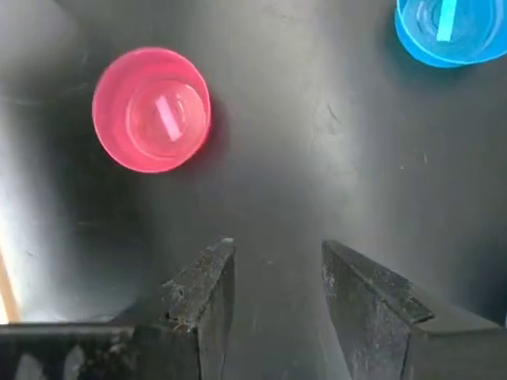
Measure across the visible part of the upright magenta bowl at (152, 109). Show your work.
Real size ≈ 11.9 cm
Edges: (152, 48), (152, 172)
Apparent size = 172 - 48 = 124 px
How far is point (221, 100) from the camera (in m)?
0.359
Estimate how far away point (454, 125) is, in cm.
33.2
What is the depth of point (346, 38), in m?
0.342
